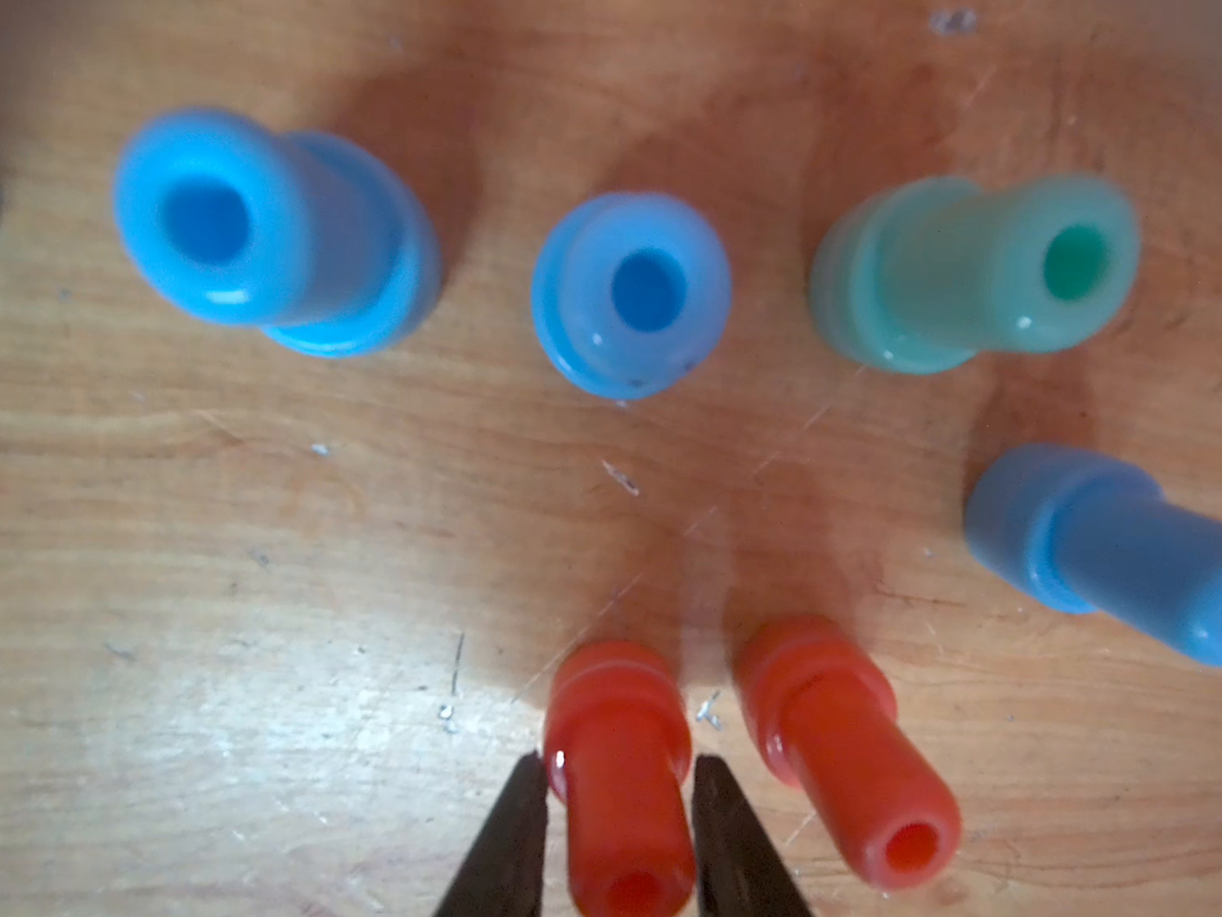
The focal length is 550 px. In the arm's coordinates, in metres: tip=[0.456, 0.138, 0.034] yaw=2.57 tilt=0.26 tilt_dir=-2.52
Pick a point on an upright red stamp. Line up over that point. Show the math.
Upright red stamp: pixel (623, 851)
Where the gripper would land: (626, 792)
Offset right in the picture: about -0.002 m
Offset up in the picture: about 0.009 m (measured parallel to the ground, though from here the point appears below the landing spot)
Picture right, in the arm's axes = (cos(yaw), sin(yaw)) = (cos(2.57), sin(2.57)) = (-0.841, 0.541)
Picture up, in the arm's axes = (-sin(yaw), cos(yaw)) = (-0.541, -0.841)
Move = offset right * picture right + offset up * picture up = -0.002 * (-0.841, 0.541) + 0.009 * (-0.541, -0.841) = (-0.003, -0.009) m
Goal = tip + move = (0.456, 0.138) + (-0.003, -0.009) = (0.453, 0.129) m
Length of the move = sqrt((-0.003)^2 + (-0.009)^2) = 0.009 m
Lined up before the move (within 0.02 m)? 0.009 < 0.02, so yes
